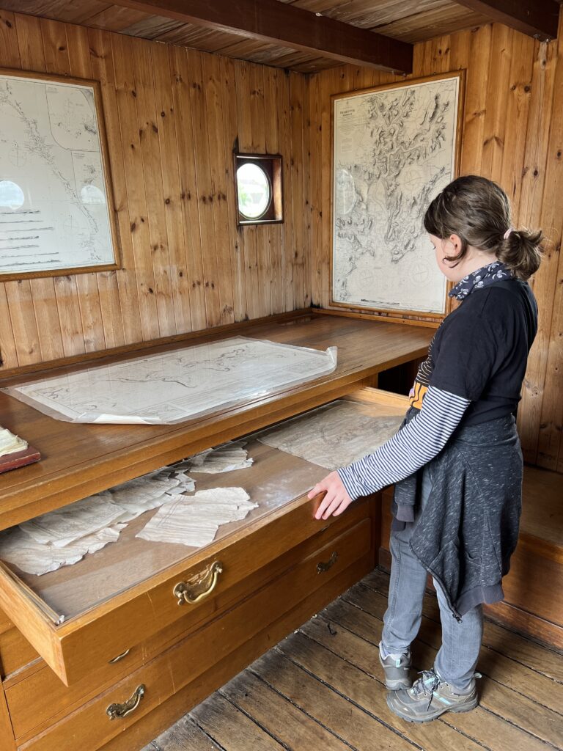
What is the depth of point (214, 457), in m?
1.614
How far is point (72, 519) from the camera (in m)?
1.307
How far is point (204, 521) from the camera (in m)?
1.296
